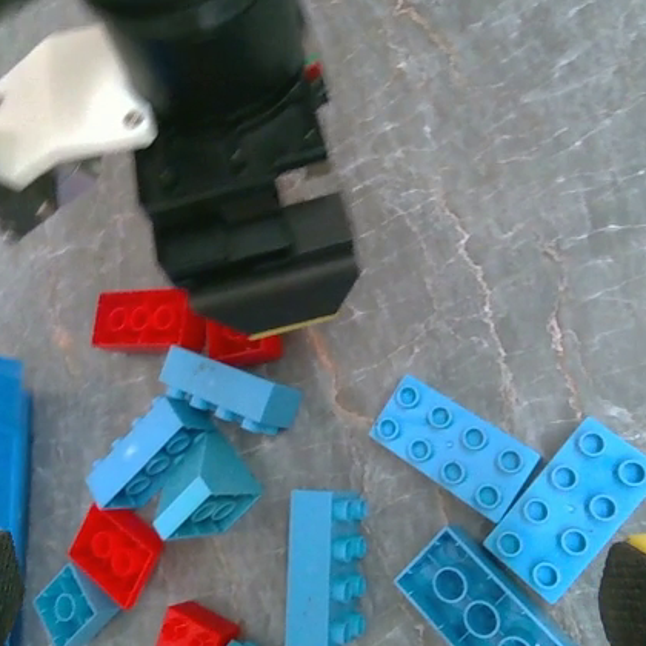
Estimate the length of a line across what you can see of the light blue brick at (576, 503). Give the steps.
Physical span ≈ 6.3 cm
Edge pixels: (518, 575), (627, 443)
Span in the image = √((627 - 518)² + (575 - 443)²) = 171 px
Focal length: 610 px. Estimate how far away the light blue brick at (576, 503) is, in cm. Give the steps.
Depth = focal length × physical span / span in the image = 610 × 6.3 / 171 = 22.5 cm
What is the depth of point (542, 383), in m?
0.253
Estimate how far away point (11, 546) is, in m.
0.092
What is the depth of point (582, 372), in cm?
24.8
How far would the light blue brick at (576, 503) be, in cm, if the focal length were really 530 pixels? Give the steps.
Depth = focal length × physical span / span in the image = 530 × 6.3 / 171 = 19.5 cm
